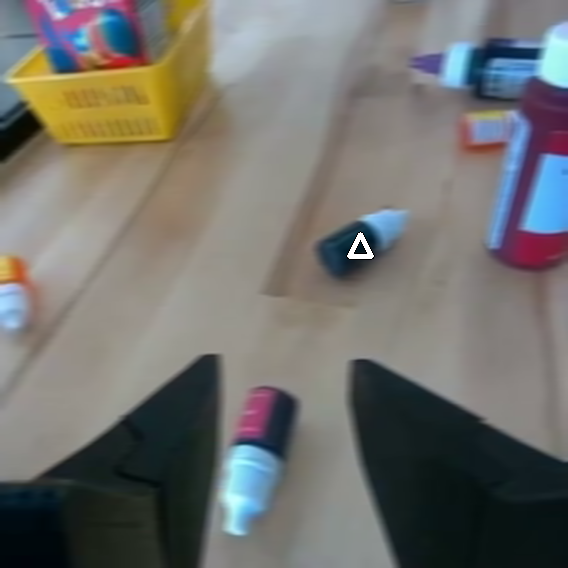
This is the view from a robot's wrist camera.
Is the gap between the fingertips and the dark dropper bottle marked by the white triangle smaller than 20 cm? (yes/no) Yes
